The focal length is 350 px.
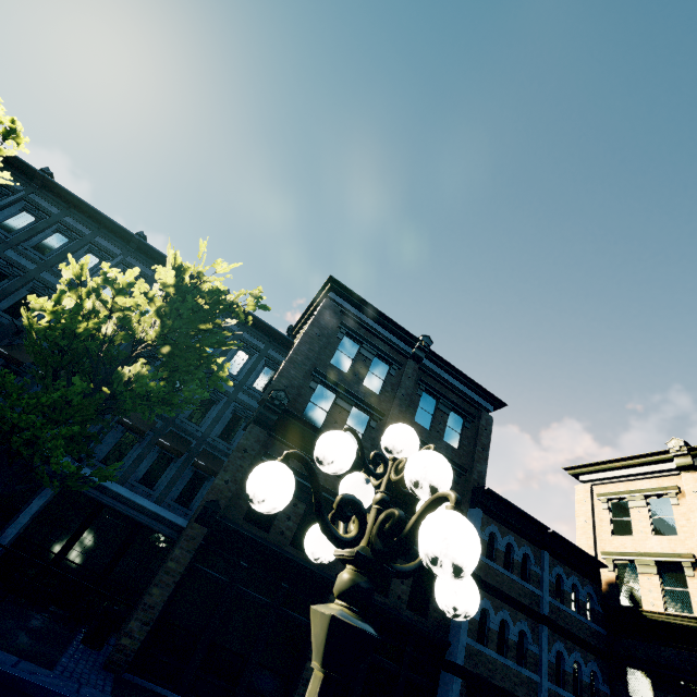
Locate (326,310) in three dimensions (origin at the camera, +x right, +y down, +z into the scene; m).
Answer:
(-1.05, -1.77, 16.39)

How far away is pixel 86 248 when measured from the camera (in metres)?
16.9

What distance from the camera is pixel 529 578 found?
1484 centimetres

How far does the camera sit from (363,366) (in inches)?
642

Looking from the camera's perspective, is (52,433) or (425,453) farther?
(52,433)

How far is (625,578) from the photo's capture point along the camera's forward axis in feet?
53.3

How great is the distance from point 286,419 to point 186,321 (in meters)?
5.12

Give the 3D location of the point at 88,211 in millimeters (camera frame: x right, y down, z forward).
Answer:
(-12787, -6728, 17156)

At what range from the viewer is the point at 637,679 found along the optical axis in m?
14.1

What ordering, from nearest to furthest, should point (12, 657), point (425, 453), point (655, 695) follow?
point (425, 453) < point (12, 657) < point (655, 695)

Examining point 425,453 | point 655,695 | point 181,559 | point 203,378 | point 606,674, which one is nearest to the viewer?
point 425,453

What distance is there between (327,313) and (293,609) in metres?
11.3

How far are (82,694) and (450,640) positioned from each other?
11.1 m

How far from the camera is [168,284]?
386 inches

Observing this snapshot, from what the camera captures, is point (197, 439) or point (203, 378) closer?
point (203, 378)

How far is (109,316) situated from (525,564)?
18.4 m

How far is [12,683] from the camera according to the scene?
245 inches

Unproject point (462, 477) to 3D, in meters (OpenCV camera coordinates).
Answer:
(5.33, 6.05, 16.33)

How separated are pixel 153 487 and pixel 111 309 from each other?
8.62 m

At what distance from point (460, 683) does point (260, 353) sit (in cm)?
1538

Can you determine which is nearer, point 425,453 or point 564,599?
point 425,453

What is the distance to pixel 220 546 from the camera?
10.7m

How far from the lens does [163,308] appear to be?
32.9ft
